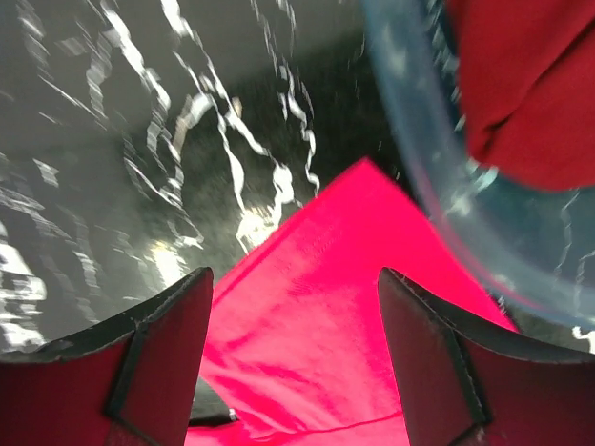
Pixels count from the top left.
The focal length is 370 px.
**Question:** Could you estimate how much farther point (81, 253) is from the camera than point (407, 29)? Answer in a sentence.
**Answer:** Point (81, 253) is 8.0 cm farther back.

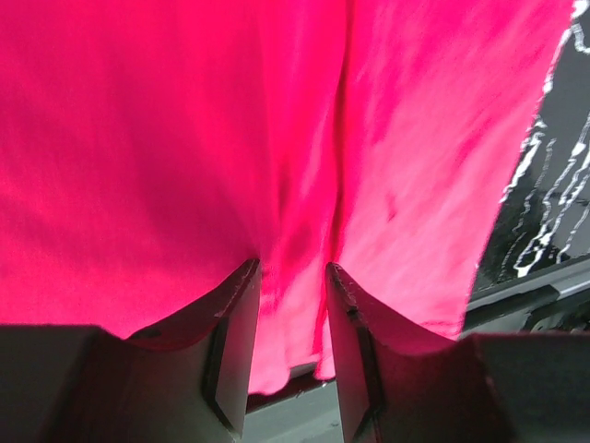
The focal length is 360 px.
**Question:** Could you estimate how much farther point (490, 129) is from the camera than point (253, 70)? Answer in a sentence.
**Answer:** Point (490, 129) is 4.7 cm farther back.

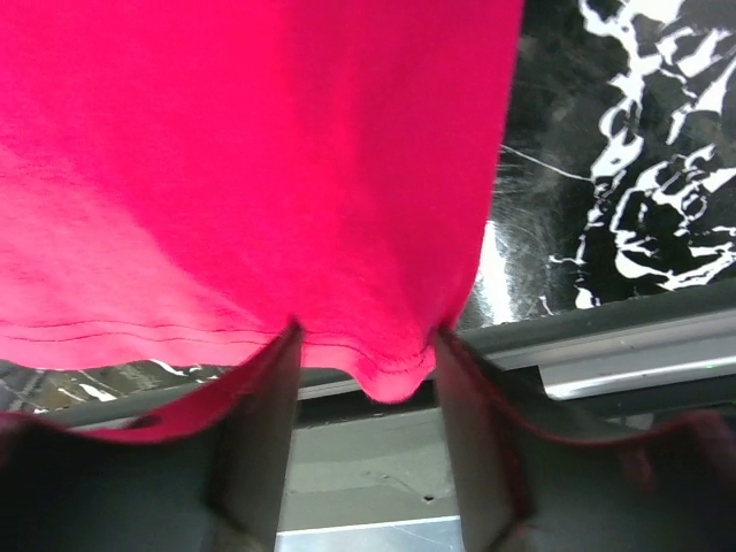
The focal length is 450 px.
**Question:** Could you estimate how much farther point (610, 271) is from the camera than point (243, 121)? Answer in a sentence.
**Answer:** Point (610, 271) is 3.4 cm farther back.

